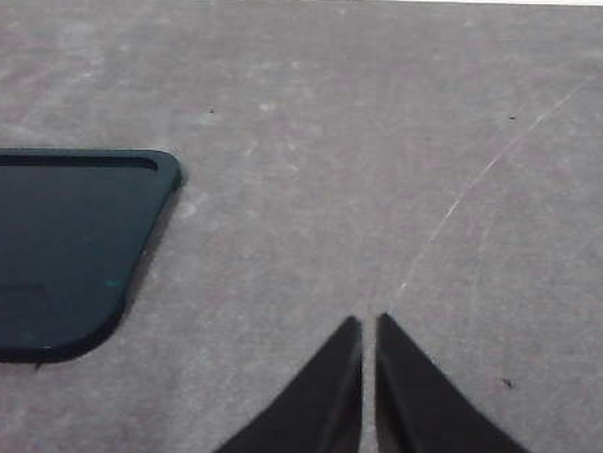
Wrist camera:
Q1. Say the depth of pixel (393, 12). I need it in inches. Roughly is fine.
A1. About 25 in

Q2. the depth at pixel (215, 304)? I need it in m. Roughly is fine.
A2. About 0.30 m

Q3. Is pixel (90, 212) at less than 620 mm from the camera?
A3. Yep

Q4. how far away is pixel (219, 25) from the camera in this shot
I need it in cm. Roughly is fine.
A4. About 60 cm

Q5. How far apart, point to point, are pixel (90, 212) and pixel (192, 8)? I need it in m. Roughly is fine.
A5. About 0.37 m

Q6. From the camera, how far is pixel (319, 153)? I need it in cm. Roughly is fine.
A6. About 41 cm

